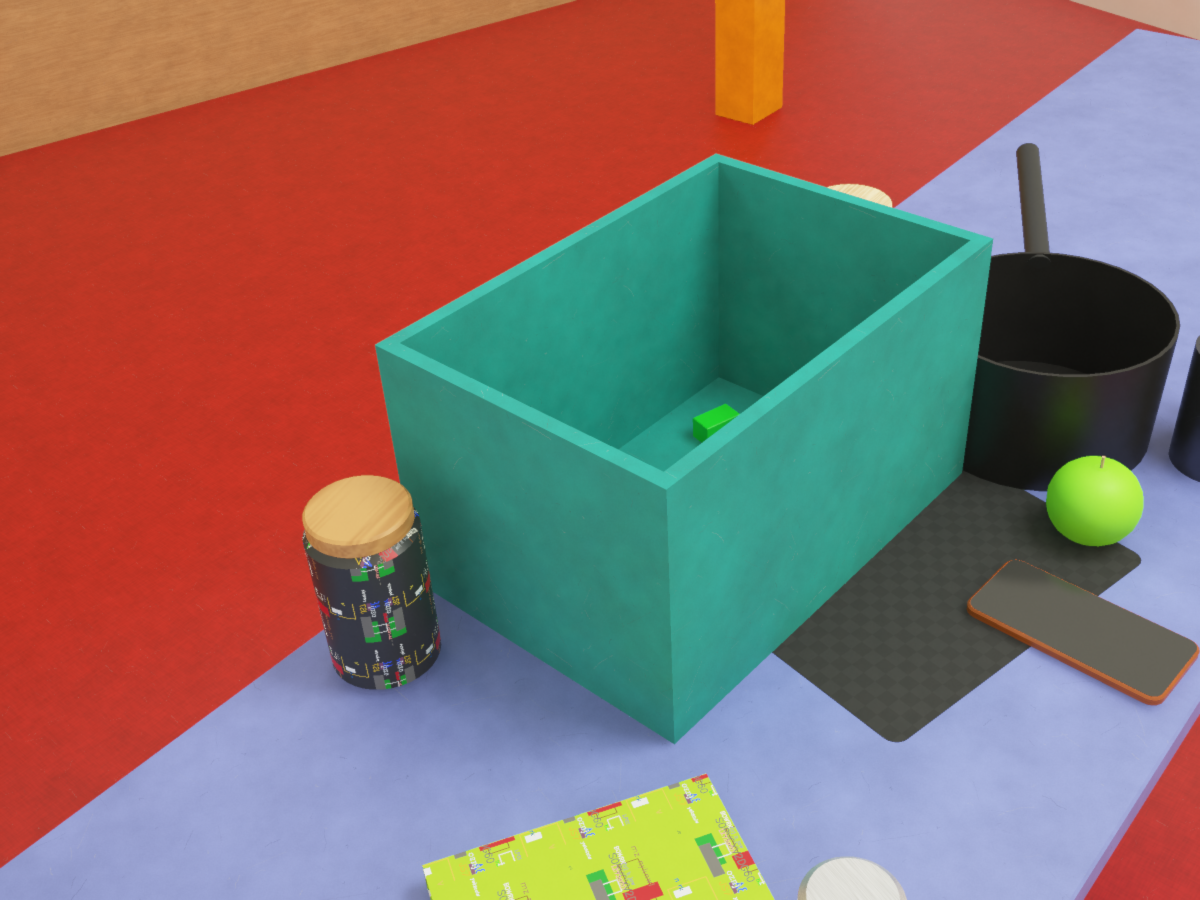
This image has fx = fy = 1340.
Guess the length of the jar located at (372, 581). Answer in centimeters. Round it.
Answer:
about 15cm
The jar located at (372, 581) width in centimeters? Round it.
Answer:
about 8cm
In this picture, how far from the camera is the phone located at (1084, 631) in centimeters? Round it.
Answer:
about 96cm
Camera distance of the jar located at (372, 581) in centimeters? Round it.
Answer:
about 90cm
